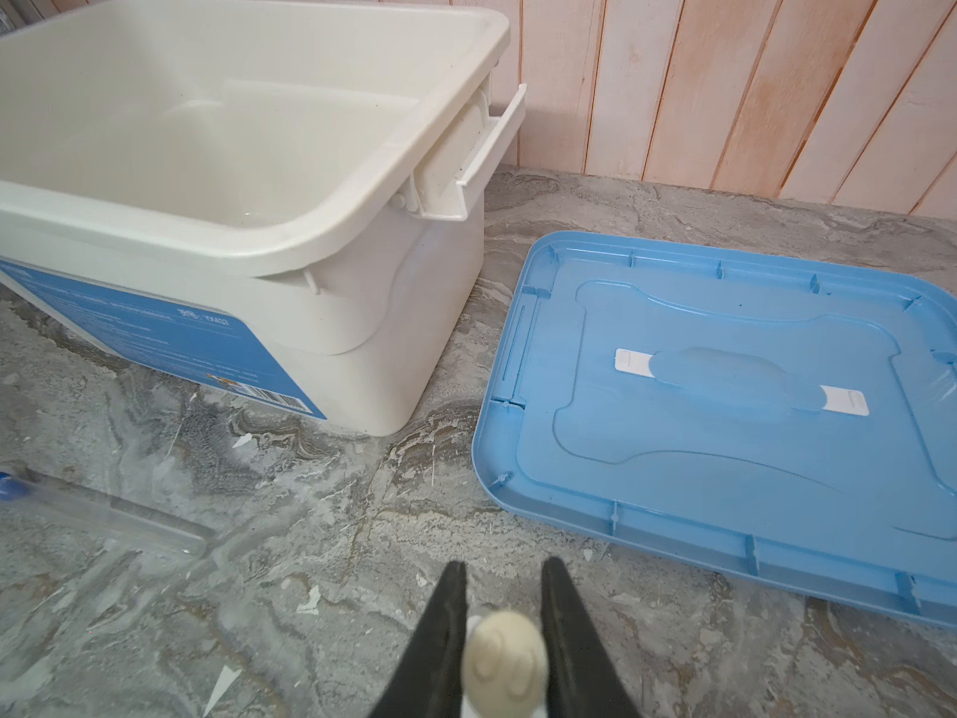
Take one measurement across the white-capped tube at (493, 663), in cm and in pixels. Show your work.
Actual span ≈ 1.5 cm
Endpoints: (462, 663), (548, 663)
Apparent span = 548 - 462 = 86 px
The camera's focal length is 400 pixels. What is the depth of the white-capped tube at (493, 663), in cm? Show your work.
Depth = focal length · actual span / apparent span = 400 · 1.5 / 86 = 7.0 cm
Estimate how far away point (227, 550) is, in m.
0.238
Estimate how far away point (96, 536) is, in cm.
24.5
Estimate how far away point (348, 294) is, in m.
0.163
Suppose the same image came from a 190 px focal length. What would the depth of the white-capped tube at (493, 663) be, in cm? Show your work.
Depth = focal length · actual span / apparent span = 190 · 1.5 / 86 = 3.3 cm
